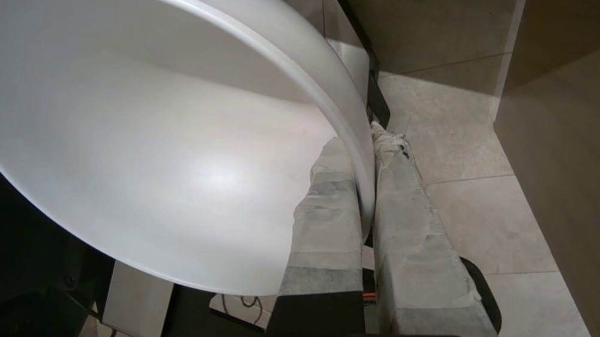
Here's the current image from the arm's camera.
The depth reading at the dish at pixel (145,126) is 19.4 cm.
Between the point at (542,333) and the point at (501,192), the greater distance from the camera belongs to the point at (542,333).
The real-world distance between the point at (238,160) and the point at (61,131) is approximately 7.8 cm.
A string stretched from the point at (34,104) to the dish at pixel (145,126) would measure 4.5 cm.
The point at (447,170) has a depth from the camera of 98.4 cm.
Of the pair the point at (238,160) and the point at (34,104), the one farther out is the point at (238,160).
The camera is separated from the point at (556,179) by 50.5 cm.
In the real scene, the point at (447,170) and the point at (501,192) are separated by 15.3 cm, point to point.
